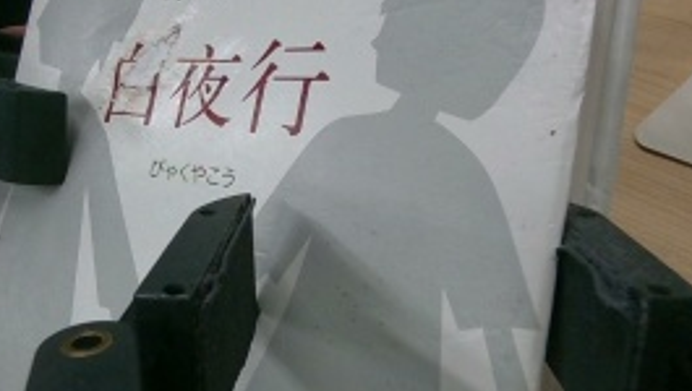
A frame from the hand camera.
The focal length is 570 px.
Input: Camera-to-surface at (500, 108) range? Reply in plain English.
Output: The surface at (500, 108) appears at a camera distance of 8.6 cm.
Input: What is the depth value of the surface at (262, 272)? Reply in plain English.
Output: In camera coordinates, the surface at (262, 272) has a depth of 9.9 cm.
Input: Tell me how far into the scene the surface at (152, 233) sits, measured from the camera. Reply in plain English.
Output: Measured from the camera, the surface at (152, 233) is 11.9 cm away.
